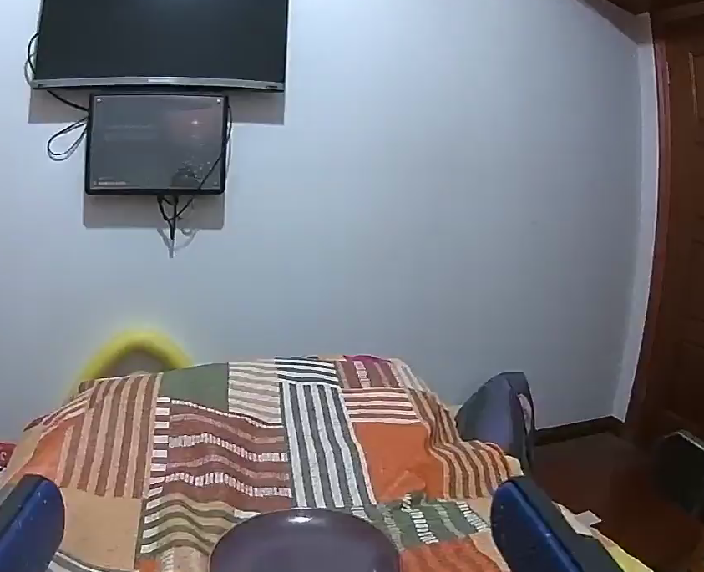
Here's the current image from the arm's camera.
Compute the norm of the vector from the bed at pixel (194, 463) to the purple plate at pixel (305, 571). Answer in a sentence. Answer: The distance of the bed at pixel (194, 463) from the purple plate at pixel (305, 571) is about 0.23 metres.
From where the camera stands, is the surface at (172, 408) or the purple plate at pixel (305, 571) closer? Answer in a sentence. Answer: For the surface at (172, 408) versus the purple plate at pixel (305, 571), closer to the camera is the purple plate at pixel (305, 571).
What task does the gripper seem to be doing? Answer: It seems to be handling or reaching for a dark purple, rounded dish-like object over a patterned cloth.
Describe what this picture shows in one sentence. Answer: A colorful patchwork-patterned cloth is spread out in a room with two screens on a pale wall, a dark purple rounded object at the front, and blue gripper fingers at the lower edges.
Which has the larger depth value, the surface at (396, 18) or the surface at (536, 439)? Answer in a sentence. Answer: Depth comparison of the surface at (396, 18) and the surface at (536, 439): the farther is the surface at (536, 439).
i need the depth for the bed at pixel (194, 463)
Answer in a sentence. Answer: In camera coordinates, the bed at pixel (194, 463) has a depth of 0.61 metres.
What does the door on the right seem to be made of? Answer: Reddish-brown wood
